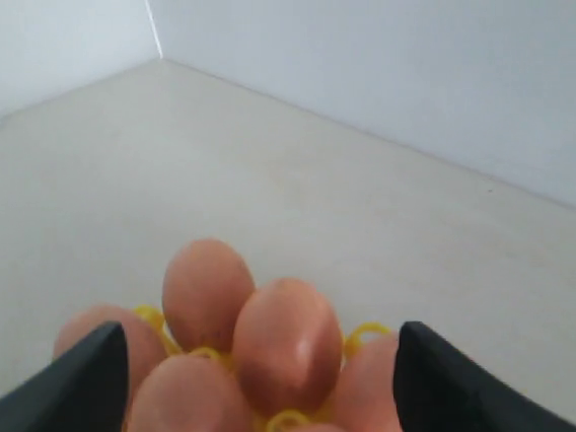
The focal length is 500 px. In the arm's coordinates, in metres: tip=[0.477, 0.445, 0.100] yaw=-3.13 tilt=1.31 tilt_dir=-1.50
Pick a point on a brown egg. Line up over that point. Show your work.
Brown egg: pixel (286, 352)
Going straight down, the gripper lands: below the image
Offset right in the image ≈ 0.000 m
Offset up in the image ≈ 0.036 m
Image right, in the arm's axes = (cos(yaw), sin(yaw)) = (cos(-3.13), sin(-3.13)) = (-1.000, -0.012)
Image up, in the arm's axes = (-sin(yaw), cos(yaw)) = (0.012, -1.000)
Move = offset right × image right + offset up × image up = 0.000 × (-1.000, -0.012) + 0.036 × (0.012, -1.000) = (0.000, -0.036) m
New position = tip + move = (0.477, 0.445) + (0.000, -0.036) = (0.477, 0.409) m
Distance to move = √(0.000² + (-0.036)²) = 0.036 m
Lined up already (within 0.02 m)? 0.036 ≥ 0.02, so no
